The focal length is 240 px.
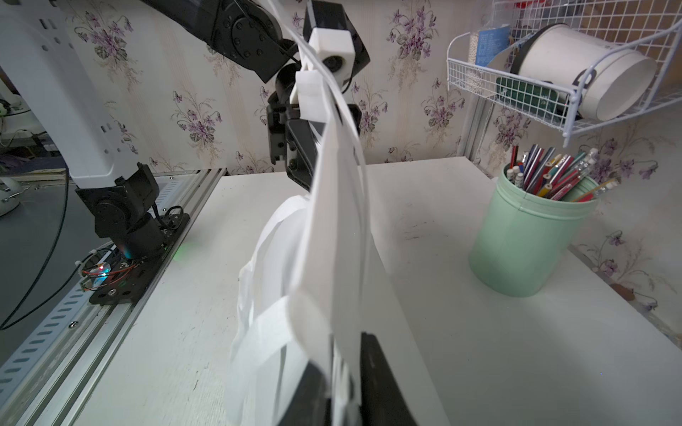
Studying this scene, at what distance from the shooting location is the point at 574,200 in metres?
0.290

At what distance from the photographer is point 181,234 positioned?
485mm

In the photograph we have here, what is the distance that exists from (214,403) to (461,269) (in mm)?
378

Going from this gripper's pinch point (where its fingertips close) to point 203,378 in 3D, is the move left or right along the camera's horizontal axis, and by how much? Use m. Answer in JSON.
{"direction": "left", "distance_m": 0.168}

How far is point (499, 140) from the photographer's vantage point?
62.8cm

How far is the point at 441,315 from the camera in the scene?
1.095 feet

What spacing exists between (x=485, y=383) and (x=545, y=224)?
7.26 inches

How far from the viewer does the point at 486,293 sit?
1.173 ft

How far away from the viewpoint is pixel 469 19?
1.832ft

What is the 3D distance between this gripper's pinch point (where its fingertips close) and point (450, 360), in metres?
0.262

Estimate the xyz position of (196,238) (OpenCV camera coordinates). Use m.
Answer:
(-0.291, 0.049, 0.474)

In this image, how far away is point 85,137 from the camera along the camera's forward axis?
0.973ft

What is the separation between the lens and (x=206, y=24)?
0.776 feet

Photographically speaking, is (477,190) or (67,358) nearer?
(67,358)

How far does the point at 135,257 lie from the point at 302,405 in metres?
0.488

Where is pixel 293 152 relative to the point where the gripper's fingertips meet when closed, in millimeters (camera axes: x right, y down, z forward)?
(-51, -107, 148)

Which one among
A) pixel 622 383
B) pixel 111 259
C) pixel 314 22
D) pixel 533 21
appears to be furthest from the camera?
pixel 111 259

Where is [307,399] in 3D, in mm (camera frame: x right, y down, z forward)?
(-10, 48, 65)

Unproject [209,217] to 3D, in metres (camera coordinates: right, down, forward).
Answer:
(-0.297, 0.011, 0.528)

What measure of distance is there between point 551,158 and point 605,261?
229 mm

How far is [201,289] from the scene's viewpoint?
38.2 centimetres

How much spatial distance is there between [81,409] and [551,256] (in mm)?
577

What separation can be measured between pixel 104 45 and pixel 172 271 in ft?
1.656

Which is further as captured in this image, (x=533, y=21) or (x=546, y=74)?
(x=533, y=21)

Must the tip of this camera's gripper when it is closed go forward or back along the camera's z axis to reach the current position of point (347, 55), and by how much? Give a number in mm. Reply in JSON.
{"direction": "forward", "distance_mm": 88}

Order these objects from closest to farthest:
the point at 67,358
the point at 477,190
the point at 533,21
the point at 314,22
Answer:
the point at 314,22
the point at 67,358
the point at 533,21
the point at 477,190

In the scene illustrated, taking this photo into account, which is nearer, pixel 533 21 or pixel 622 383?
pixel 622 383
